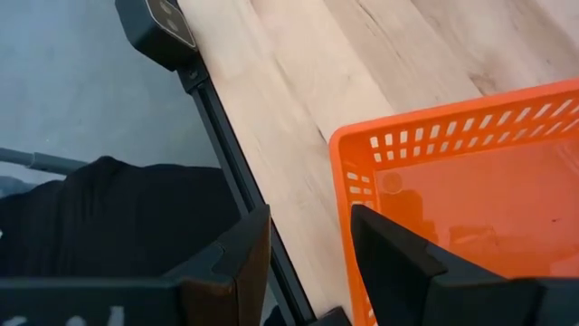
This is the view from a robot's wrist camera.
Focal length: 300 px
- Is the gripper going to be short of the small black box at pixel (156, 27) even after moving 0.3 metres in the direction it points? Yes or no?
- no
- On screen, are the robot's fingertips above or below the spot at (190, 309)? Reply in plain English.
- The robot's fingertips appear above the spot at (190, 309) in the picture.
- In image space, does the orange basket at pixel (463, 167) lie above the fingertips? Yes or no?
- Yes.
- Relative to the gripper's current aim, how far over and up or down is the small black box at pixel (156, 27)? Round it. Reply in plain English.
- That's 0.10 metres left and 0.07 metres up.
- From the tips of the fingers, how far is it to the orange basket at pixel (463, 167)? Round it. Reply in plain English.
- The fingertips are 0.11 metres from the orange basket at pixel (463, 167).
